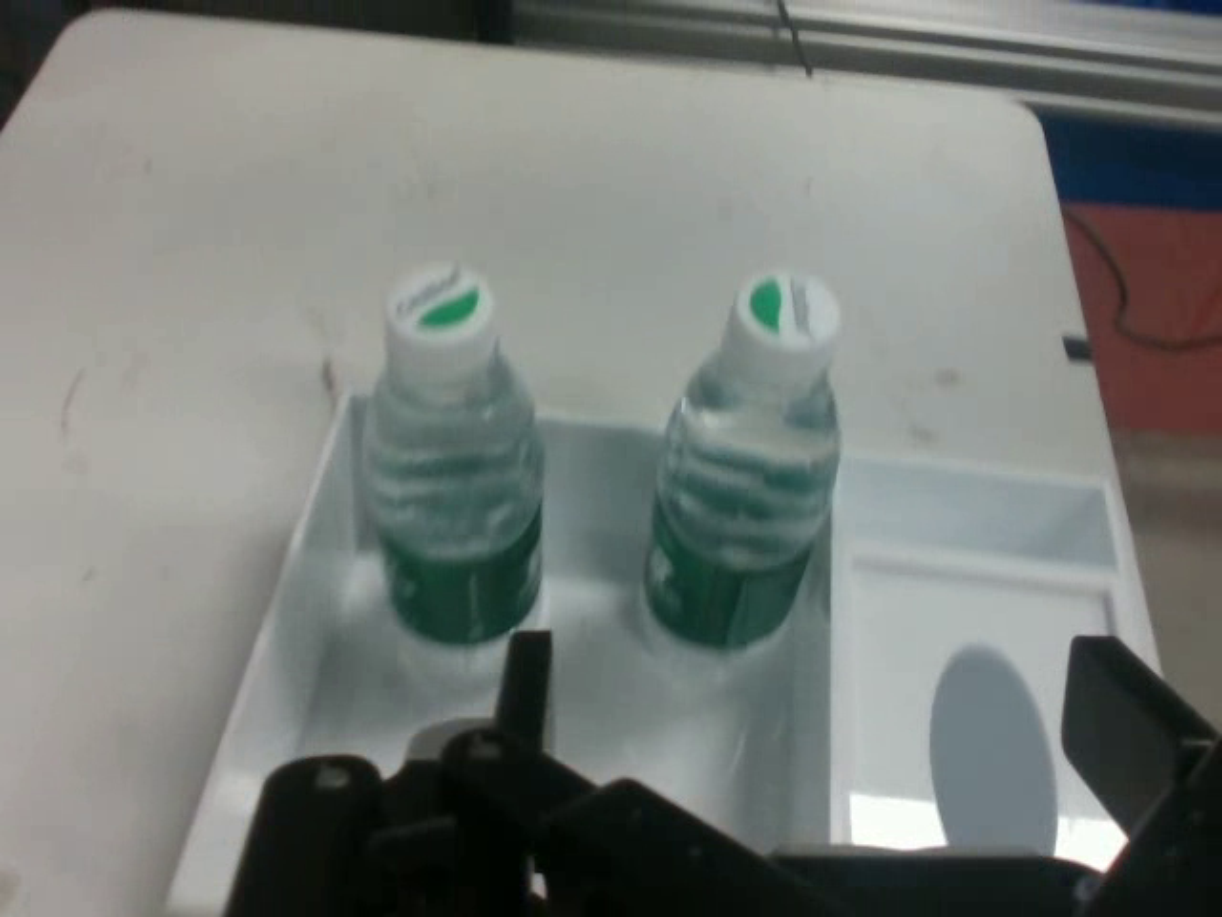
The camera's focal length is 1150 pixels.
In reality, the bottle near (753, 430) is 5.6 cm wide.
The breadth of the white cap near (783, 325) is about 3.0 cm.
